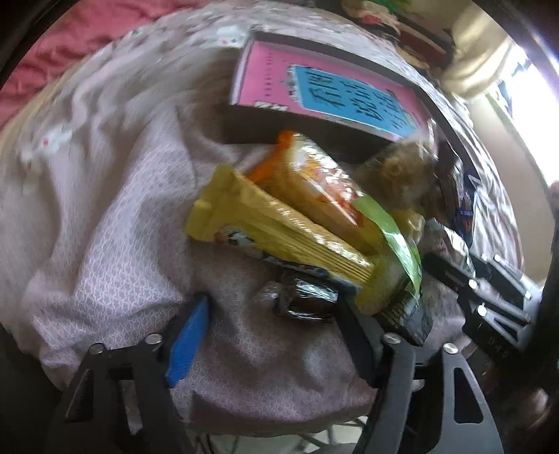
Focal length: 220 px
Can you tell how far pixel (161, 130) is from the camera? 4.5 inches
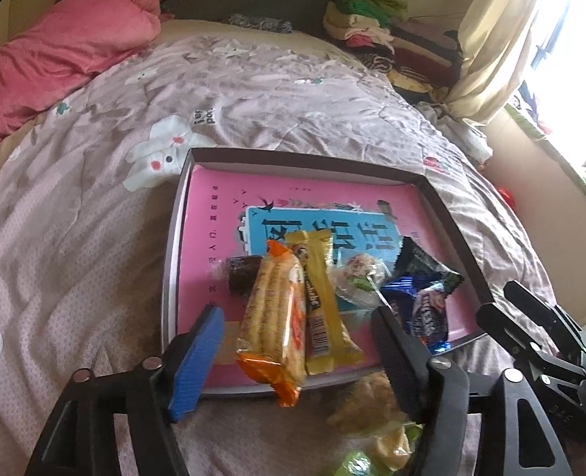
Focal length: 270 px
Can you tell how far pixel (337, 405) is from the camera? 5.7 inches
